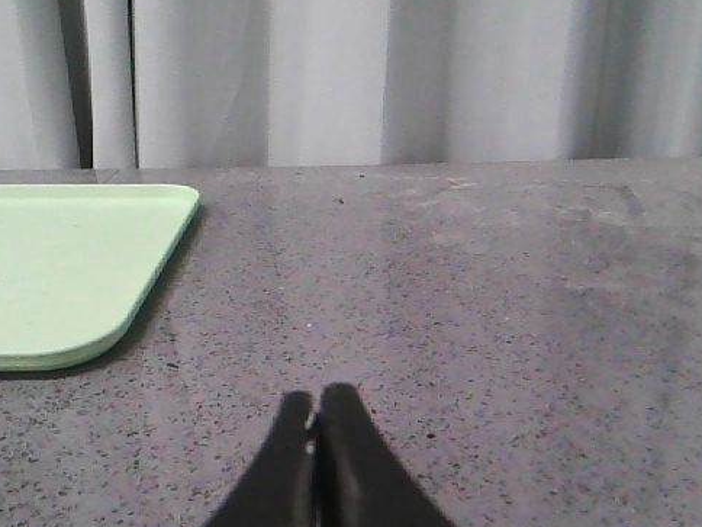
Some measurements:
**Question:** what is distance of the spot at pixel <174, 73> to the camera
Give it in centimetres. A rough figure will do. Tell me briefly.
**Answer:** Close to 63 cm.

**Question:** Could you check which is nearer to the camera, the spot at pixel <215, 235> or the spot at pixel <74, 96>? Tell me briefly.
**Answer:** The spot at pixel <215, 235>, I think.

**Question:** Please report the distance between the lens and the spot at pixel <386, 378>. Give it in centimetres. A rough figure will do. Tell me briefly.
**Answer:** Estimated at 32 cm.

**Question:** Measure how far the spot at pixel <441, 446> and the spot at pixel <206, 494> are from each other. Give it in centimetres. A rough figure will do. Answer in a sentence.
**Answer:** I'd say 9 cm.

